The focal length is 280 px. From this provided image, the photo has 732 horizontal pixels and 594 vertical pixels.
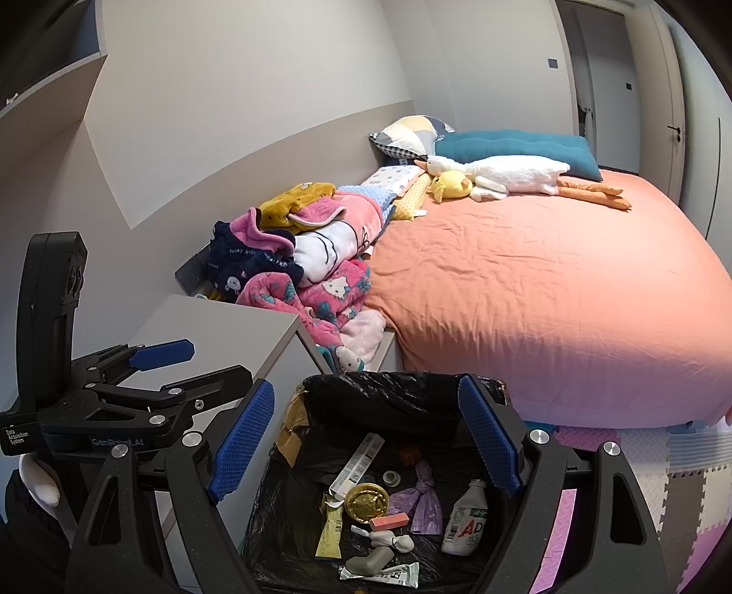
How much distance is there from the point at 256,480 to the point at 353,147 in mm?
1513

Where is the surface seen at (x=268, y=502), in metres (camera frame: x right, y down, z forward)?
(-0.135, 0.266, 0.298)

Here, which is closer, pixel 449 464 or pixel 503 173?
pixel 449 464

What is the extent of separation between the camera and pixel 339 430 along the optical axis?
0.49 m

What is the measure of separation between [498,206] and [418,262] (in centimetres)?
52.2

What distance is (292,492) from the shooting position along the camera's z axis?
352mm

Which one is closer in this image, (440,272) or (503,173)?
(440,272)

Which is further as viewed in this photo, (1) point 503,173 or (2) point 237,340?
(1) point 503,173

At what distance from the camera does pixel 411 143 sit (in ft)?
4.80

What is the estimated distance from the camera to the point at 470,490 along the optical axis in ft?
1.21

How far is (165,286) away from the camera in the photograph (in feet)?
2.02

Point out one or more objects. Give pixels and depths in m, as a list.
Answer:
- gold round lid (366, 502): 0.393 m
- purple knotted bag (423, 498): 0.400 m
- white bottle (466, 521): 0.328 m
- black bag (388, 388): 0.407 m
- orange sheet (548, 283): 0.694 m
- long white box (358, 466): 0.454 m

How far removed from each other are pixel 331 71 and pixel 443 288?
50.27 inches

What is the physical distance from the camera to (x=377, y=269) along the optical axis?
36.58 inches

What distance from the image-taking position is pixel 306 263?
0.72 meters

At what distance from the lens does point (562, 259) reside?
2.434 ft

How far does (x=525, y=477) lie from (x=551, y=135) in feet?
6.62

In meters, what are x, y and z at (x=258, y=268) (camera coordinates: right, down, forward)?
(-0.252, -0.090, 0.615)
